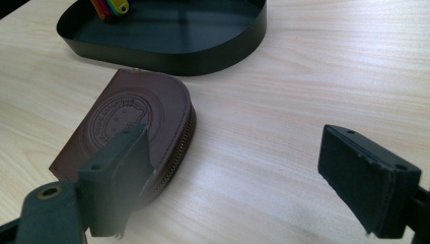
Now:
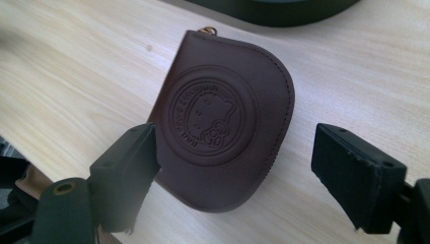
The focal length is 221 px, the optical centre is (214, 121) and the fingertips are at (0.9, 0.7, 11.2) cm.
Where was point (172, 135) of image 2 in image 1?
[91, 139]
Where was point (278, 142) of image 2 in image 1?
[178, 133]
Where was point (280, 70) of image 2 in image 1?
[182, 89]
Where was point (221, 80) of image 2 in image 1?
[137, 95]
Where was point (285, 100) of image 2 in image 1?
[183, 106]
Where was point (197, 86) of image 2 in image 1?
[117, 101]
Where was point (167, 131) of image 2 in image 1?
[87, 137]
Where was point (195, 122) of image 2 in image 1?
[111, 126]
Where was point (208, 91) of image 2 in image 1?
[126, 104]
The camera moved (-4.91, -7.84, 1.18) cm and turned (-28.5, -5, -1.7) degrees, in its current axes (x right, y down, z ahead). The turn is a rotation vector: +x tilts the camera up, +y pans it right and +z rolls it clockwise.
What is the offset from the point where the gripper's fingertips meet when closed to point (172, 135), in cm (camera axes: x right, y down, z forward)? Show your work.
Match in image 1: (91, 139)
Lens distortion: small
Without the rotation = (91, 139) rotated by (28.5, 5, 1.7) degrees = (107, 21)
Disparity in y = 21 − 135 = -114 px
Pixels from centre = 21 − 121 = -100 px
Depth = (focal length × move down − pixels from centre × move ahead) ÷ disparity = (221 × (-7.84) − (-100) × 1.18) ÷ (-114) = (-1732.64 − (-118)) ÷ (-114) = -1614.64 ÷ (-114) = 14.2 cm
Right of the camera = (x − centre x) × depth ÷ focal length = (172 − 214) × 14.2 ÷ 221 = -2.7 cm
Down from the camera = (y − centre y) × depth ÷ focal length = (135 − 121) × 14.2 ÷ 221 = 0.9 cm
From the fingertips = (right, down, depth) − fingertips = (-2.7, 0.9, 14.2) − (0.9, 0.7, 11.2) = (-3.6, 0.2, 3.0) cm
Between the fingers? no
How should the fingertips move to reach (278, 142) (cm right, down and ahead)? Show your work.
Match in image 1: (178, 133)
Lens distortion: small
Without the rotation = (178, 133) rotated by (28.5, 5, 1.7) degrees = (197, 16)
Disparity in y = 16 − 142 = -126 px
Pixels from centre = 16 − 121 = -105 px
Depth = (focal length × move down − pixels from centre × move ahead) ÷ disparity = (221 × (-7.84) − (-105) × 1.18) ÷ (-126) = (-1732.64 − (-123.9)) ÷ (-126) = -1608.74 ÷ (-126) = 12.8 cm
Right of the camera = (x − centre x) × depth ÷ focal length = (278 − 214) × 12.8 ÷ 221 = 3.7 cm
Down from the camera = (y − centre y) × depth ÷ focal length = (142 − 121) × 12.8 ÷ 221 = 1.2 cm
From the fingertips = (right, down, depth) − fingertips = (3.7, 1.2, 12.8) − (0.9, 0.7, 11.2) = (2.8, 0.5, 1.6) cm
Between the fingers? maybe
